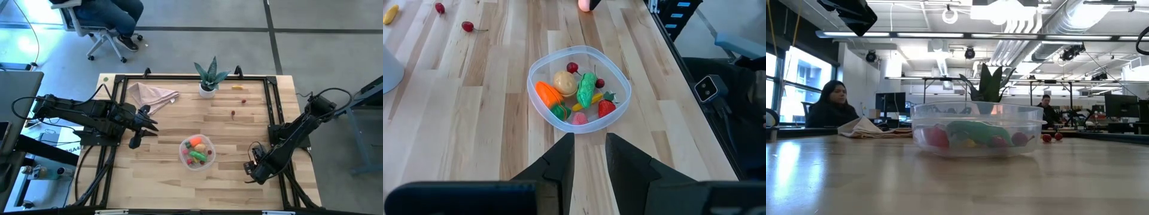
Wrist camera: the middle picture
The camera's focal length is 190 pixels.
Q: Width across the green cucumber at (586, 88), please.
A: That'd be about 2.9 cm.
Q: How far apart are the green cucumber at (586, 88) and the orange carrot at (545, 94) in real space, point to point?
A: 7.3 cm or so.
Q: distance from camera to the green cucumber at (586, 88)?
A: Maybe 35.0 cm.
